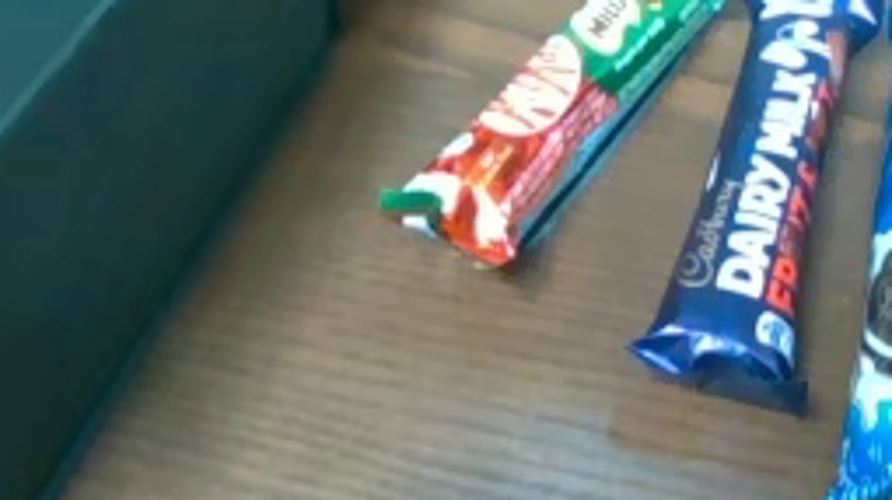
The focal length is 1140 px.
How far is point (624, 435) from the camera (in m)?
0.248
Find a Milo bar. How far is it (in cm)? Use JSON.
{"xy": [494, 187], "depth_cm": 26.1}
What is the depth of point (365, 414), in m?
0.249
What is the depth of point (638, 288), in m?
0.274
